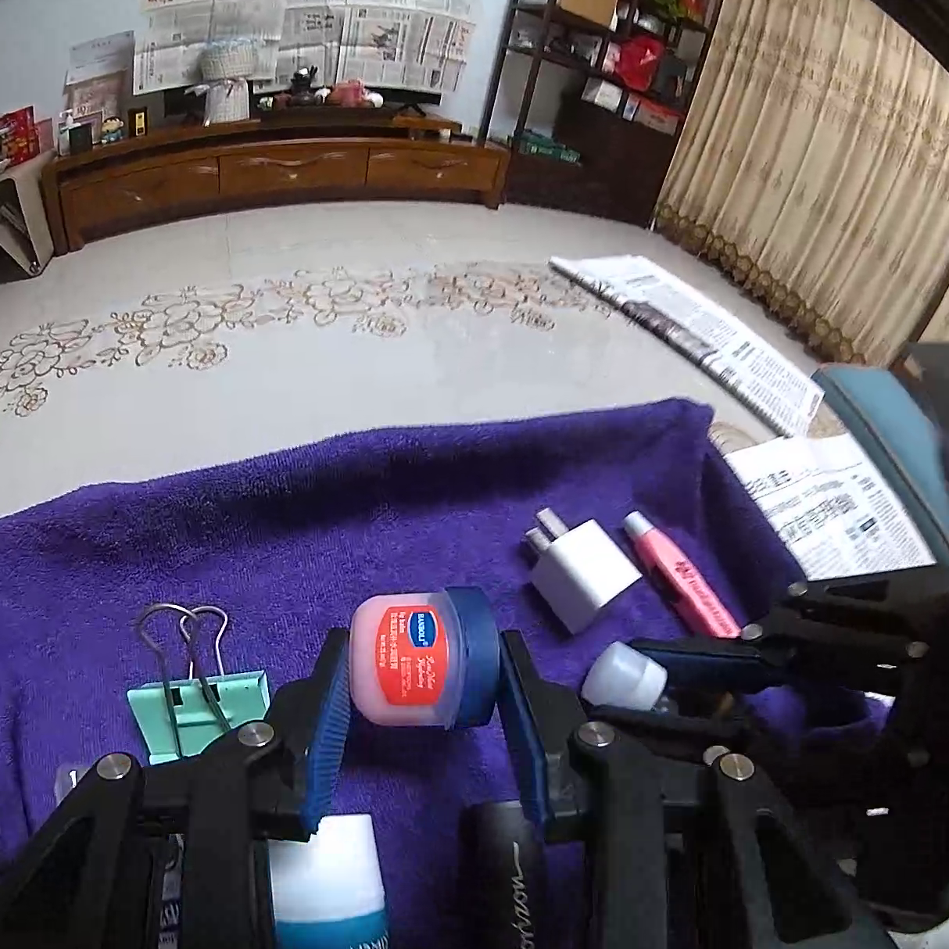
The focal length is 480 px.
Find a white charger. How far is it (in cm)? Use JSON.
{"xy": [581, 569], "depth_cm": 15.3}
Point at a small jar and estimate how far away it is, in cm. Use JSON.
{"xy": [424, 653], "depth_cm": 10.3}
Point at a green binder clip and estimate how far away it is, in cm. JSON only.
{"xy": [181, 717], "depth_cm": 11.6}
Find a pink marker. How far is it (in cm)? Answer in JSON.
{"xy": [664, 562], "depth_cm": 18.0}
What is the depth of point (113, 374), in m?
0.225
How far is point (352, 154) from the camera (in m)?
1.390
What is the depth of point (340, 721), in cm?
9.7
